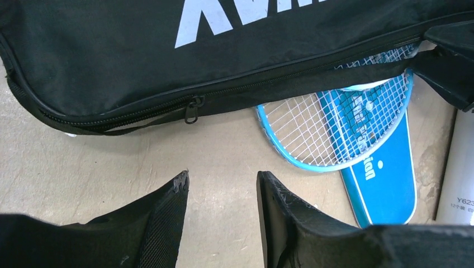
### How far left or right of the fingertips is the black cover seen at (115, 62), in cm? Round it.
left by 7 cm

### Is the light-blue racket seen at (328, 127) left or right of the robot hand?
right

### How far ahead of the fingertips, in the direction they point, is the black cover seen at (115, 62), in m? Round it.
0.06 m

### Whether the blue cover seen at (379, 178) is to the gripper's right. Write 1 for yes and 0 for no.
1

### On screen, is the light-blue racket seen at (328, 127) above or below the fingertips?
above

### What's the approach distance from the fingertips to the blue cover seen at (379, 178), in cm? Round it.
8 cm

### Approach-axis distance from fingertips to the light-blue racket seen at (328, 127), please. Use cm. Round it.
11 cm

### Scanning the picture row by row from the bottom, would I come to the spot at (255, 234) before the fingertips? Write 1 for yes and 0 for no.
1

